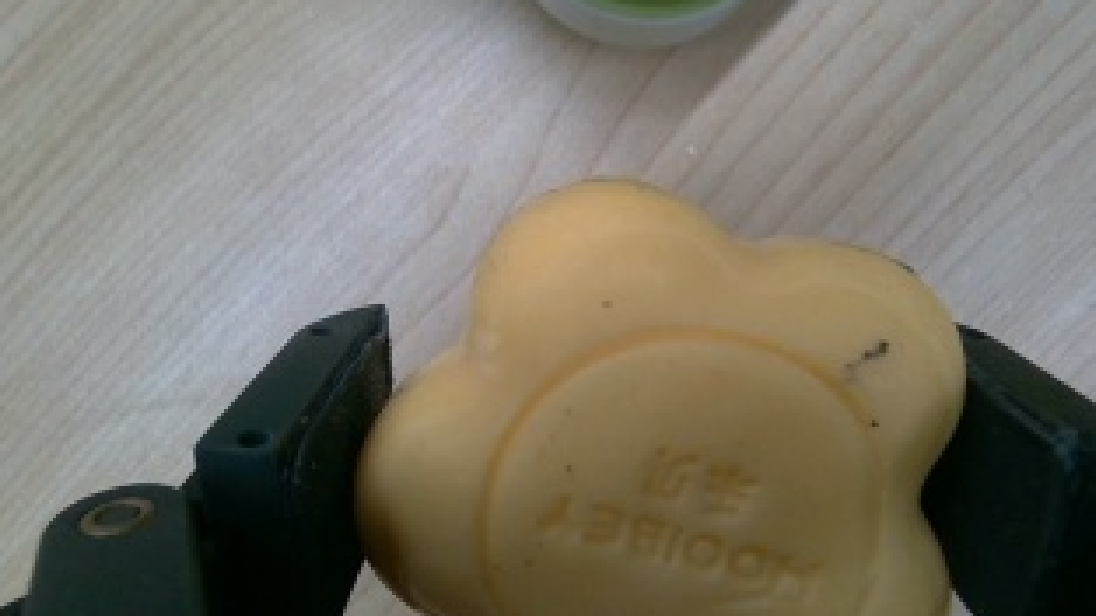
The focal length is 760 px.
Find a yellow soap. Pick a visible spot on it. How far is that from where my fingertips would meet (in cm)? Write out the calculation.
Where the fingertips would meet: pixel (621, 400), depth ≈ 11.4 cm
Yellow soap: pixel (646, 463), depth ≈ 6.0 cm
Ahead = object depth - fingertip depth = 6.0 - 11.4 = -5.4 cm
Right of the fingertips ≈ -0.3 cm
Down from the fingertips ≈ 0.1 cm
Total distance = √(ahead² + right² + down²) = √((-5.4)² + (-0.3)² + 0.1²) = 5.4 cm
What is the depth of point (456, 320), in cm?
14.4
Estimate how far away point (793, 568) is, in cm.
6.3
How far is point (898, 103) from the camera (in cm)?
13.7
